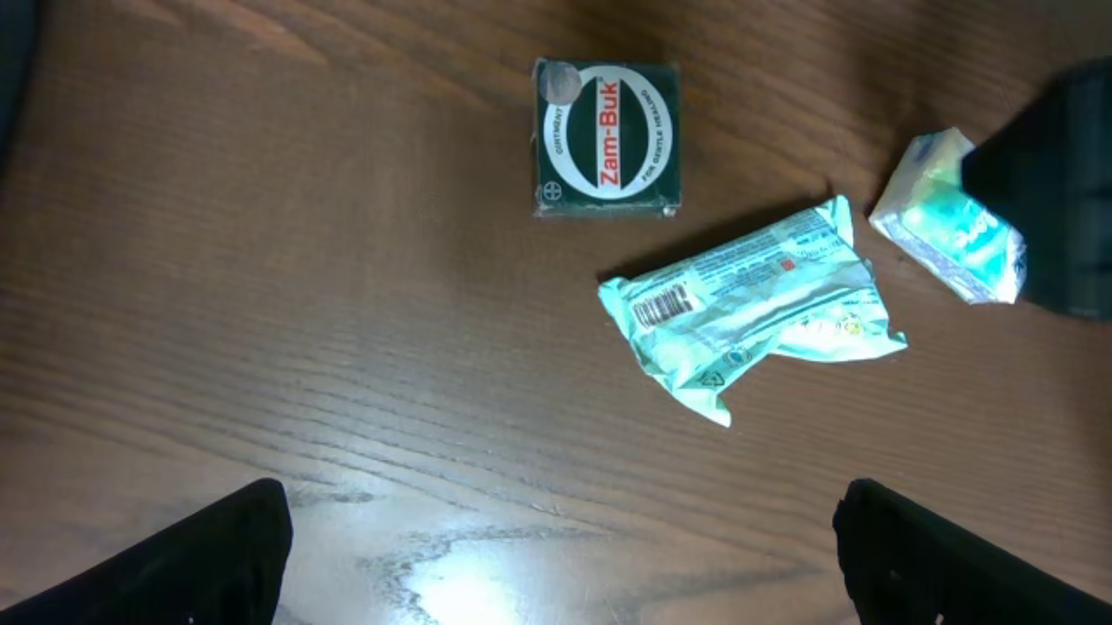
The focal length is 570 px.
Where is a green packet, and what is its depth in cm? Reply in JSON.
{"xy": [770, 296], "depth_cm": 24.0}
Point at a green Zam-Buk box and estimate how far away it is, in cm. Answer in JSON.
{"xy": [608, 103], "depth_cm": 23.8}
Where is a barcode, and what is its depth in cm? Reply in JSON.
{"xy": [669, 304], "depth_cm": 24.4}
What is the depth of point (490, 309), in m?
0.258
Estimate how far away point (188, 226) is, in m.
0.239
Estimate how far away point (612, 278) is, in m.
0.267
